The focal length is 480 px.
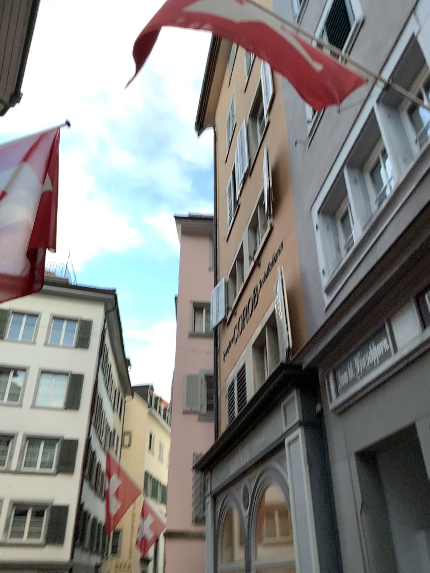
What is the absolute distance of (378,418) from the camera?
4.03 meters

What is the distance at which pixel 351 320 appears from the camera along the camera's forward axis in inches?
170

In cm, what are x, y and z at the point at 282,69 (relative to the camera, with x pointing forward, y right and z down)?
(209, 30, -93)

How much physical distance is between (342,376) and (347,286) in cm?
95

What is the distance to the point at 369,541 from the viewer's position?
13.2 ft

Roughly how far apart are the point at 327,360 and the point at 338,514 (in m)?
1.41

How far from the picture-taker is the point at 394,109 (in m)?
4.25

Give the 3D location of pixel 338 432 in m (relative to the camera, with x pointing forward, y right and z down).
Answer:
(4.56, 1.19, 1.45)

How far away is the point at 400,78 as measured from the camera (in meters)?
4.25

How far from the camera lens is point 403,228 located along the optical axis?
3389mm

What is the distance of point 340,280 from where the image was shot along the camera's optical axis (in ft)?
15.3

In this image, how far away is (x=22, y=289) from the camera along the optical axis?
339cm

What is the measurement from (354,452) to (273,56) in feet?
11.6

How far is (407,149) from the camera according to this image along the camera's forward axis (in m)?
4.07

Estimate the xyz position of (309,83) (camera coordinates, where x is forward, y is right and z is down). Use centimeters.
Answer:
(213, 43, -89)
